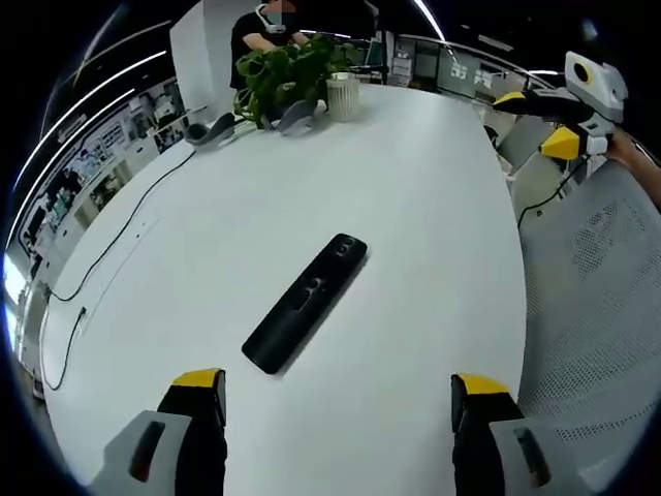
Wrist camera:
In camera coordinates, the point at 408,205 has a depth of 27 centimetres.
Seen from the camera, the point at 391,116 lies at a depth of 53 centimetres.
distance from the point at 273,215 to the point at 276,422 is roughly 23 centimetres
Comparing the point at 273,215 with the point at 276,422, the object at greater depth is the point at 273,215.
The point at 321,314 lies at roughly 19 centimetres from the camera.
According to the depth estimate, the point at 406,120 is 51 centimetres from the camera.
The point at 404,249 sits 23 centimetres from the camera.
